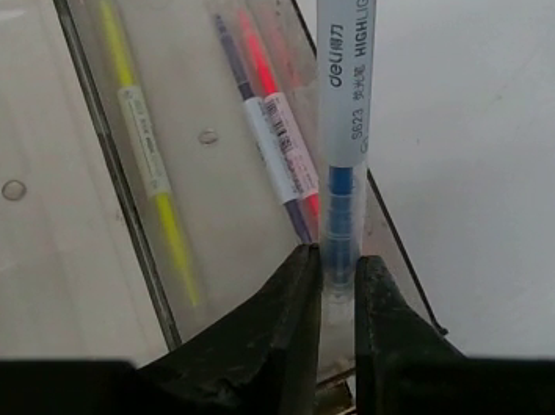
As for point (458,104) and point (282,381), the farther away is point (458,104).
As for point (36,43) and point (257,321), the farther away is point (36,43).
The camera depth at point (18,196) is 25.5 centimeters.
